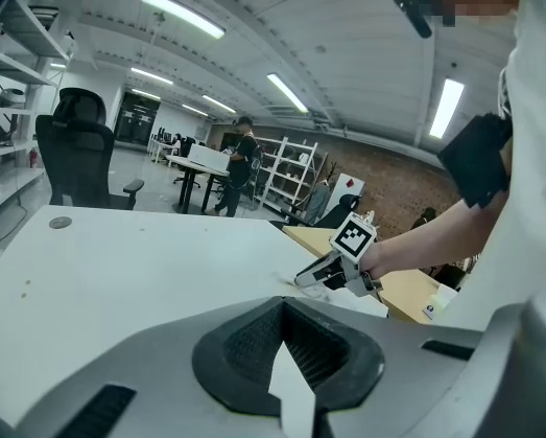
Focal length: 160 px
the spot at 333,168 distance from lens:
3.56m
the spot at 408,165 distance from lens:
2.72m
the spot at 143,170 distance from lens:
3.31m
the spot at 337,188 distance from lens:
3.09m
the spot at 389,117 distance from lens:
2.33m
